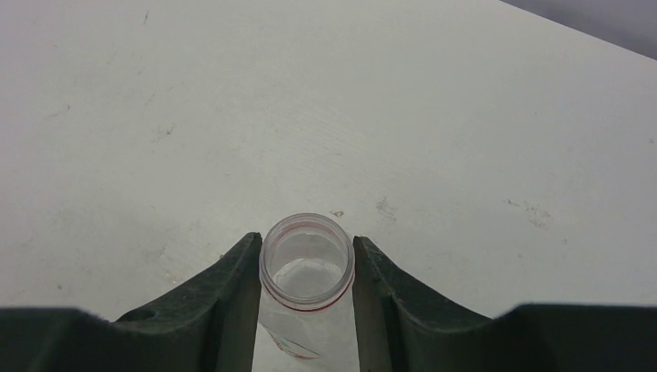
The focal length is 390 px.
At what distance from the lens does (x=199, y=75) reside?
35.5 centimetres

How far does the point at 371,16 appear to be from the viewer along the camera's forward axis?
38.9 centimetres

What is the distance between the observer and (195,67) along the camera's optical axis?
358 mm

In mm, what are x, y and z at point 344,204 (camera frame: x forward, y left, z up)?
(312, -13, -15)

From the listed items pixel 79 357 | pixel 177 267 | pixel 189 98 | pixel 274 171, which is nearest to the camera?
pixel 79 357

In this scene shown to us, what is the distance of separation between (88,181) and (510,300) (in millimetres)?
342

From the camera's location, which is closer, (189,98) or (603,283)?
(603,283)

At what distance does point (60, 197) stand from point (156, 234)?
8.8cm

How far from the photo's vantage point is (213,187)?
31.3cm

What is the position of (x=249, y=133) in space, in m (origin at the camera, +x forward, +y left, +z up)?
(0.334, 0.068, 0.045)

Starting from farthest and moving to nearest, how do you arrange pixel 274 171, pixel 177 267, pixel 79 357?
1. pixel 274 171
2. pixel 177 267
3. pixel 79 357

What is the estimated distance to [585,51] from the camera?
380mm

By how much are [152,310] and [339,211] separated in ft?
0.779

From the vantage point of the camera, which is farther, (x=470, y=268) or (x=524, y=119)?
(x=524, y=119)

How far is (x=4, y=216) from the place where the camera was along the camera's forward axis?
296 millimetres

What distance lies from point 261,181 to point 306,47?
14.3 cm

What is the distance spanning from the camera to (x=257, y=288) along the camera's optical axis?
0.419 ft

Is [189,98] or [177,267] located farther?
[189,98]

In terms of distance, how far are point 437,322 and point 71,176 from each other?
33.5 cm

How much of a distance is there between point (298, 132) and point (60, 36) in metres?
0.254

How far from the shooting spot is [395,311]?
0.255 feet

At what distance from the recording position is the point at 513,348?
36 millimetres

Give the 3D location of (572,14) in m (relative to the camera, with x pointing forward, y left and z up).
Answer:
(0.390, -0.239, 0.167)
